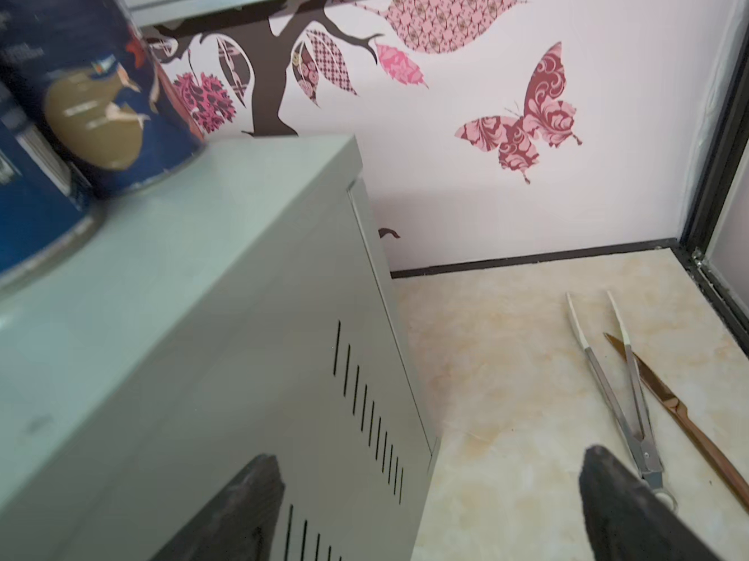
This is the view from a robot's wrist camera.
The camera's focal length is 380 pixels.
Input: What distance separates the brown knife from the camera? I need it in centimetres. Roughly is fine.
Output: 37
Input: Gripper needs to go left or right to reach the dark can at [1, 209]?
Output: left
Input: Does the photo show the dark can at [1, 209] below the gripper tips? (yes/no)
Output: no
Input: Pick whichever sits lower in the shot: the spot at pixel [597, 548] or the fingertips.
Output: the spot at pixel [597, 548]
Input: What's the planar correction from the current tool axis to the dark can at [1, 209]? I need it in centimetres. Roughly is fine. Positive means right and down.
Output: (-15, -4)
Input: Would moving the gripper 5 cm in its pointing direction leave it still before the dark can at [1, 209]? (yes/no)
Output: yes
